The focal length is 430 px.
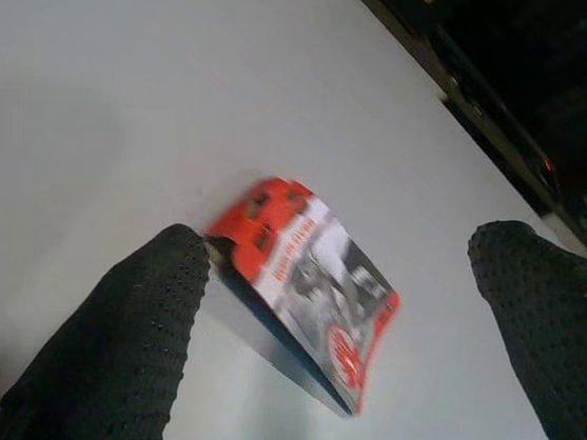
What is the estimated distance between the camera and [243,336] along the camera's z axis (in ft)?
0.54

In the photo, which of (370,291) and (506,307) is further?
(370,291)

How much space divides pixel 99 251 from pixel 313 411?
0.10 metres

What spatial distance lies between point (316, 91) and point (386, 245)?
5.08 inches

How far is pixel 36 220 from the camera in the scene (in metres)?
0.13

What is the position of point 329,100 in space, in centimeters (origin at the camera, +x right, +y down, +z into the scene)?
(2.8, -9.3, 33.1)

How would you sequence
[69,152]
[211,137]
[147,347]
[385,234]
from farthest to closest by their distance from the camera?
[385,234], [211,137], [69,152], [147,347]

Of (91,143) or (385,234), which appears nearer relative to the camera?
(91,143)

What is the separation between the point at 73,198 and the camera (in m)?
0.14

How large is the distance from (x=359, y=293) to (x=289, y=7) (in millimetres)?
272

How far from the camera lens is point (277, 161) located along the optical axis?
239 millimetres

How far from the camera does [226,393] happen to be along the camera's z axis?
0.15 metres

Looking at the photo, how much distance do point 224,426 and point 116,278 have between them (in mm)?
88

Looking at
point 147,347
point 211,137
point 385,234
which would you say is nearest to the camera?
point 147,347

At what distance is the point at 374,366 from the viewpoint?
215 millimetres

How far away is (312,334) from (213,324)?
0.139 ft

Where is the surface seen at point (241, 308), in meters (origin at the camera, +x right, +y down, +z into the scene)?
(-0.020, 0.035, 0.170)

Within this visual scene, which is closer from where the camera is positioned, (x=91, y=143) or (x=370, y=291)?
(x=91, y=143)

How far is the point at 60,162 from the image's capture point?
14.3 centimetres

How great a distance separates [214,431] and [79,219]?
0.261 feet

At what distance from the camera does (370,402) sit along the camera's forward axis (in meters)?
0.20

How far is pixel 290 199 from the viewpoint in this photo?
0.654 ft

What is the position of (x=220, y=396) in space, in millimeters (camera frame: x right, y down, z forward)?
(-24, 59, 144)
